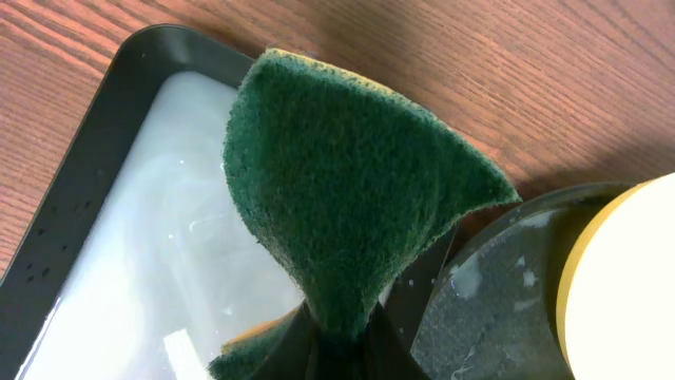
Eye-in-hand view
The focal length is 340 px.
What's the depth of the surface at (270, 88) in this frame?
7.7 centimeters
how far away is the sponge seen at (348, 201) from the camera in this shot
7.6 centimeters
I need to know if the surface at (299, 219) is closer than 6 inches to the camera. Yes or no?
yes
